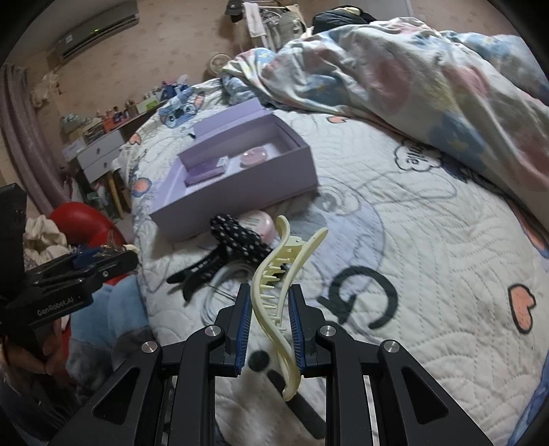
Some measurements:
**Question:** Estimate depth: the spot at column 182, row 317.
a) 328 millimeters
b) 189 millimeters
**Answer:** b) 189 millimeters

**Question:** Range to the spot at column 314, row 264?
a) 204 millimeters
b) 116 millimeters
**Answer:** a) 204 millimeters

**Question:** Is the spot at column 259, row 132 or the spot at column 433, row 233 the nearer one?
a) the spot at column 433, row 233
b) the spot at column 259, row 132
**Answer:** a) the spot at column 433, row 233

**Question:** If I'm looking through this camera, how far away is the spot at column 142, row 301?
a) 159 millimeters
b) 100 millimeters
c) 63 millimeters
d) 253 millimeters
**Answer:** d) 253 millimeters

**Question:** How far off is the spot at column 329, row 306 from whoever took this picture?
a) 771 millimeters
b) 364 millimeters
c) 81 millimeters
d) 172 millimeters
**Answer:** d) 172 millimeters

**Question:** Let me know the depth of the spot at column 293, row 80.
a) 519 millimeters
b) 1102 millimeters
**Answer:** a) 519 millimeters

